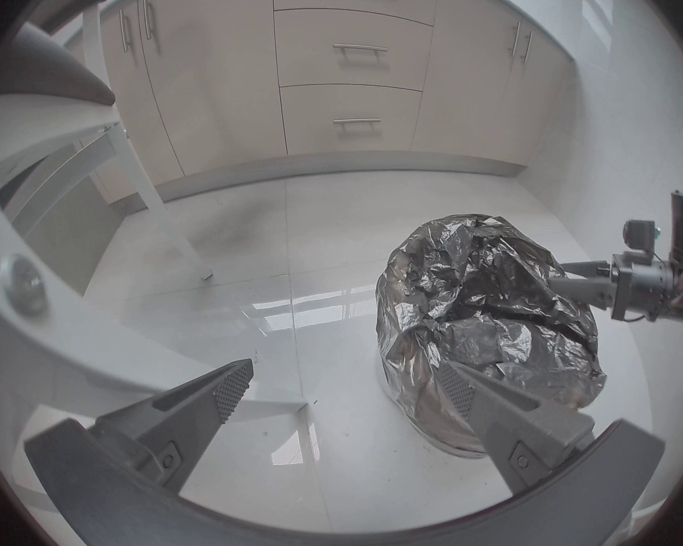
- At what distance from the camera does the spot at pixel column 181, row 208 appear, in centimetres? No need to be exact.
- ~62 cm.
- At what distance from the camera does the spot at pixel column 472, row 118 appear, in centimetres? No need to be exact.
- ~56 cm.
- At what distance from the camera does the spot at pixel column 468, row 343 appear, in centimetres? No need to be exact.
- ~13 cm.
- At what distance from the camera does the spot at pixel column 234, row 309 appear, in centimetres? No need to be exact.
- ~40 cm.
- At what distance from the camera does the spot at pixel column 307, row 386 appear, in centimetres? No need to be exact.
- ~32 cm.
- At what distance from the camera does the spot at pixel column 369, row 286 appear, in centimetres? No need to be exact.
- ~45 cm.
